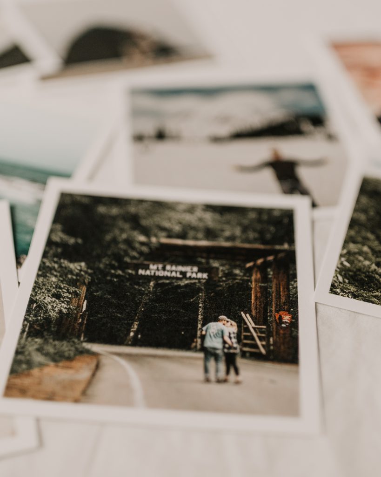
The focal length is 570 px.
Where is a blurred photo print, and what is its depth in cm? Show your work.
Position in the image: (235, 137)
Edge pixels: (126, 126), (345, 153)
Apparent size = sqrt((345 - 126)**2 + (153 - 126)**2) = 221 px
Physical size ~ 9.6 cm
Distance = focal length * physical size / apparent size = 570 * 9.6 / 221 = 24.8 cm
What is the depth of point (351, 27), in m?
0.299
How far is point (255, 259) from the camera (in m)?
0.207
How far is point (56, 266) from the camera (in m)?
0.202
